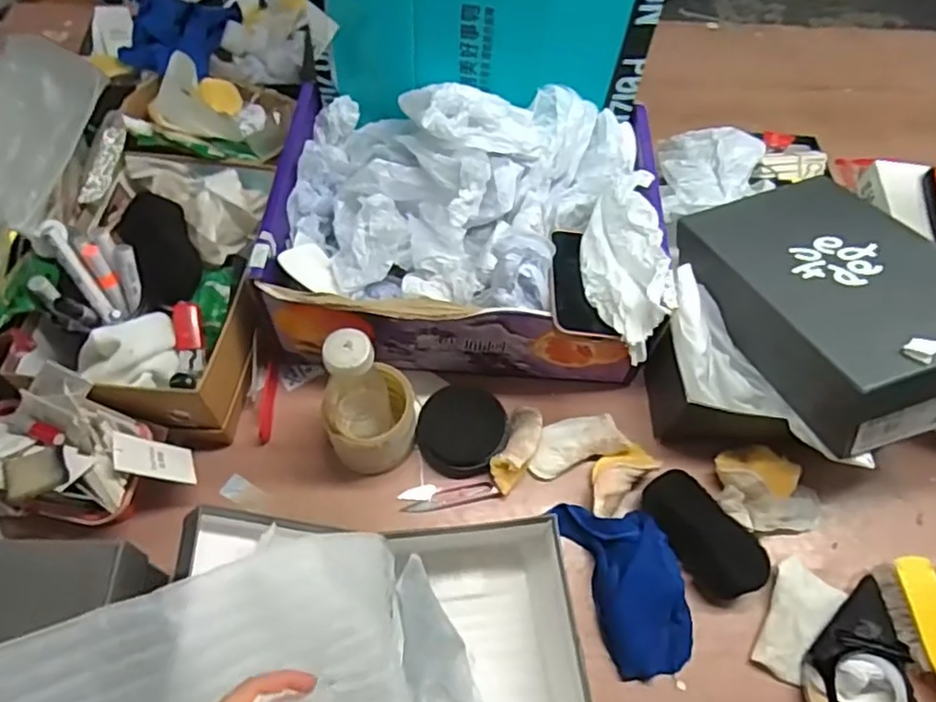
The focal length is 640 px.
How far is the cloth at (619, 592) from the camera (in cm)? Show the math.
Endpoints: (576, 505), (649, 680)
Actual span ≈ 17.6 cm
Span in pixels = √((649 - 576)² + (680 - 505)²) = 190 px
Distance from the camera = focal length × actual span / span in pixels = 640 × 17.6 / 190 = 59.3 cm
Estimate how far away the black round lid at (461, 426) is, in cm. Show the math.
Endpoints: (458, 384), (458, 479)
Actual span ≈ 9.9 cm
Span in pixels = 479 - 384 = 95 px
Distance from the camera = focal length × actual span / span in pixels = 640 × 9.9 / 95 = 66.7 cm
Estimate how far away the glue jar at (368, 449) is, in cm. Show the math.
Endpoints: (376, 362), (375, 475)
Actual span ≈ 11.1 cm
Span in pixels = √((376 - 375)² + (475 - 362)²) = 113 px
Distance from the camera = focal length × actual span / span in pixels = 640 × 11.1 / 113 = 62.9 cm
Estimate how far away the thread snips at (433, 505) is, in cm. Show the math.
Endpoints: (401, 508), (498, 490)
Actual span ≈ 10.0 cm
Span in pixels = √((498 - 401)² + (508 - 490)²) = 99 px
Distance from the camera = focal length × actual span / span in pixels = 640 × 10.0 / 99 = 64.6 cm
